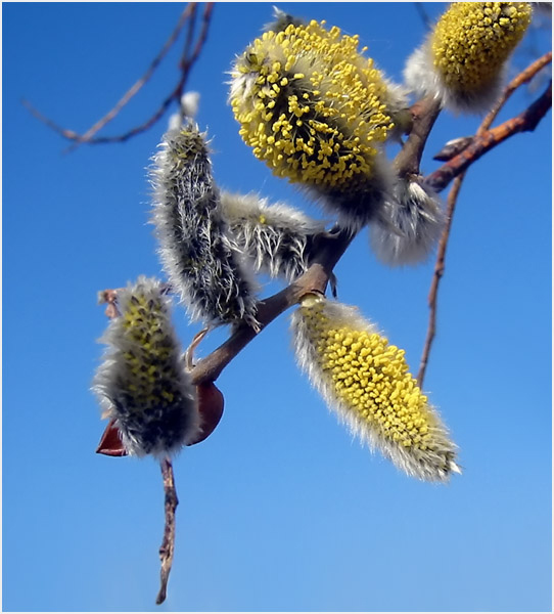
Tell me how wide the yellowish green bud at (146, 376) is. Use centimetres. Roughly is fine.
1 cm

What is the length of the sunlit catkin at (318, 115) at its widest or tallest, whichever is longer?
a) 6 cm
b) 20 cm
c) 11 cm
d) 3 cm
d) 3 cm

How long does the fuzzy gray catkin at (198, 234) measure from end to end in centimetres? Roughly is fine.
3 cm

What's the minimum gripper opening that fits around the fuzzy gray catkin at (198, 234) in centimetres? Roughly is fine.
1 cm

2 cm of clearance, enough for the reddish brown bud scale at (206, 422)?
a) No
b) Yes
b) Yes

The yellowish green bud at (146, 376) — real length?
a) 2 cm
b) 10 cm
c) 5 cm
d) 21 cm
a) 2 cm

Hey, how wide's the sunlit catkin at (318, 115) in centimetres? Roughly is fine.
2 cm

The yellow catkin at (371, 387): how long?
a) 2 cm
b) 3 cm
b) 3 cm

